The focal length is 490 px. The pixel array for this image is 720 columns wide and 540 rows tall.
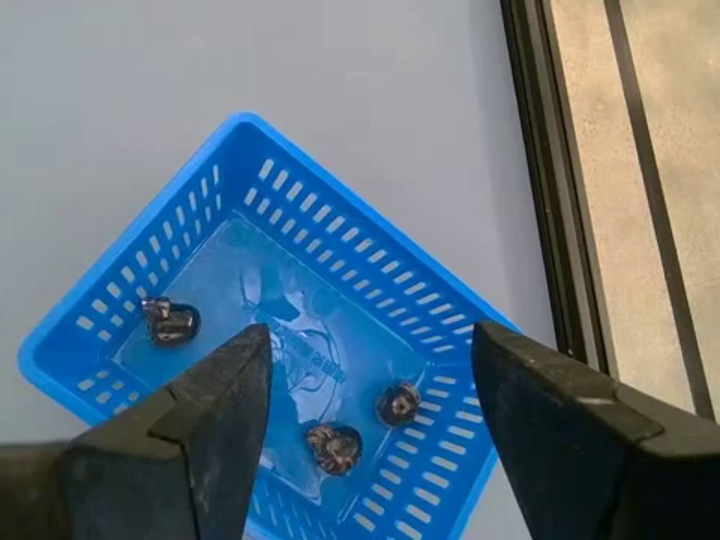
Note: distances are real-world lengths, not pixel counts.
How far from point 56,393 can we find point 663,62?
2.037 meters

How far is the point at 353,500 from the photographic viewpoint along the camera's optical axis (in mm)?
213

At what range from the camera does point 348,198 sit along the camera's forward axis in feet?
0.592

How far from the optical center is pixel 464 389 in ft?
0.706

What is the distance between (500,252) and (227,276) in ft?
0.486

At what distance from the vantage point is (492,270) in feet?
0.880

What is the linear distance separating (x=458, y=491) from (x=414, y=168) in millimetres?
158

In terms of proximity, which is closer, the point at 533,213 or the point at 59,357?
the point at 59,357

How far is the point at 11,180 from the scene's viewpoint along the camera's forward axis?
187mm

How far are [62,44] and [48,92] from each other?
0.025 m

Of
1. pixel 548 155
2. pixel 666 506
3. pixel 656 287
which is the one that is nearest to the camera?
pixel 666 506

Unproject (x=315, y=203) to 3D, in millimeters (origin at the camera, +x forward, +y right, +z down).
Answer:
(190, -18, -26)

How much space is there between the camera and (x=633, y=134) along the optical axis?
1562 millimetres

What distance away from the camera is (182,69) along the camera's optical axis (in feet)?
0.737

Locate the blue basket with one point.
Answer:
[278, 390]

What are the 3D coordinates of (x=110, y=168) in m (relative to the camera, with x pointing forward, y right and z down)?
(0.203, -0.109, -0.044)

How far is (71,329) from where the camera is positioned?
14.4 cm

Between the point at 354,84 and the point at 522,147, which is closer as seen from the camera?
the point at 354,84
